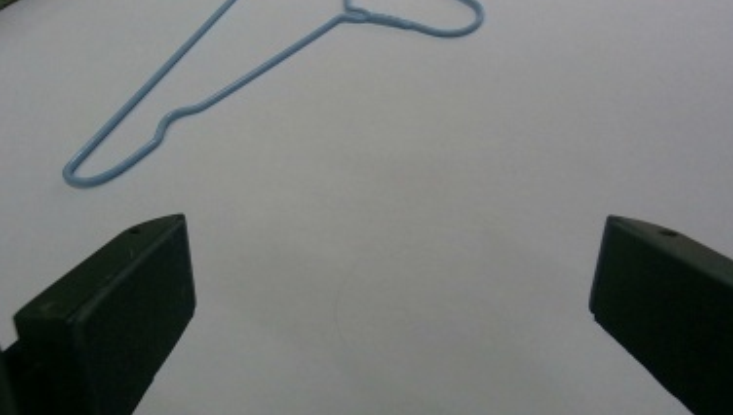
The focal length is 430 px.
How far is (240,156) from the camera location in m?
0.25

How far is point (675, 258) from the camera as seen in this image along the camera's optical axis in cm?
7.5

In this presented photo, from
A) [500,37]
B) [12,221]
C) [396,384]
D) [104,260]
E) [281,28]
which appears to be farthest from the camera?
[281,28]

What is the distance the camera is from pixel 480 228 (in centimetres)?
21.1

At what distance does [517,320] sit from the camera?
184 mm

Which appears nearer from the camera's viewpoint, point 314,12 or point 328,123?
point 328,123

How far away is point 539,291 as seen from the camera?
0.628 feet

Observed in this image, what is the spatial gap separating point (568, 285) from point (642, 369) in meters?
0.04

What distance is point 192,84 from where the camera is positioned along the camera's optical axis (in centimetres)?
28.8

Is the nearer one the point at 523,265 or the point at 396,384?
the point at 396,384

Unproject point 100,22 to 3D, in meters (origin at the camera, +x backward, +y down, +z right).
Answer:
(-0.338, -0.152, -0.218)

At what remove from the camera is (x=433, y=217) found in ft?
0.71

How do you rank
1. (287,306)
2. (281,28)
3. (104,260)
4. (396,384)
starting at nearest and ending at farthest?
(104,260)
(396,384)
(287,306)
(281,28)

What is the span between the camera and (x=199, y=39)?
0.32 metres

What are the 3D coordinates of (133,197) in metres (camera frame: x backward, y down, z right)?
(-0.235, -0.006, -0.132)

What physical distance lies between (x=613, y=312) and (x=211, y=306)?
165 mm

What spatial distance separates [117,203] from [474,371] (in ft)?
0.68

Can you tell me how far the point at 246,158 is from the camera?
246 mm

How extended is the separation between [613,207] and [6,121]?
376 mm

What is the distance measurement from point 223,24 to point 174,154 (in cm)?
13.5

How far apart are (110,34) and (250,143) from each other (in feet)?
0.60

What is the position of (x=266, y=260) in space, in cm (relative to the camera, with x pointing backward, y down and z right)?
(-20.8, 2.6, -5.0)

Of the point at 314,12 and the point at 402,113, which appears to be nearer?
the point at 402,113
